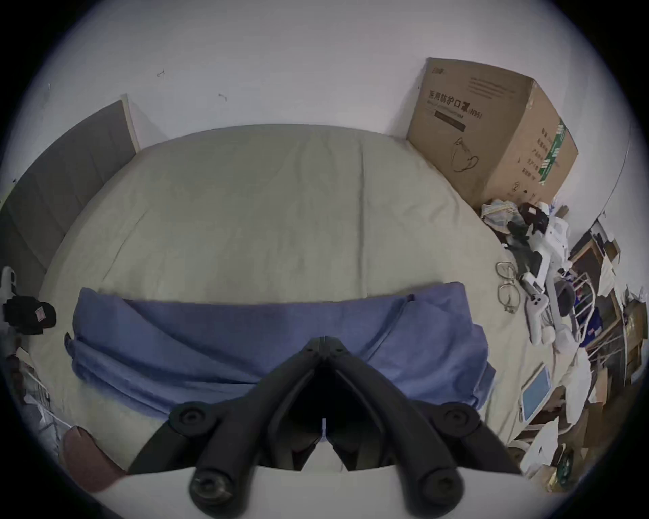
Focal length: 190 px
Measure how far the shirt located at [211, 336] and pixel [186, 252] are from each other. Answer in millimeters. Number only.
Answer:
157
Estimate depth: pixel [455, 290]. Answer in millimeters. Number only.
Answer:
250
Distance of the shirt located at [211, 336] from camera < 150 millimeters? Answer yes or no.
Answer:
no
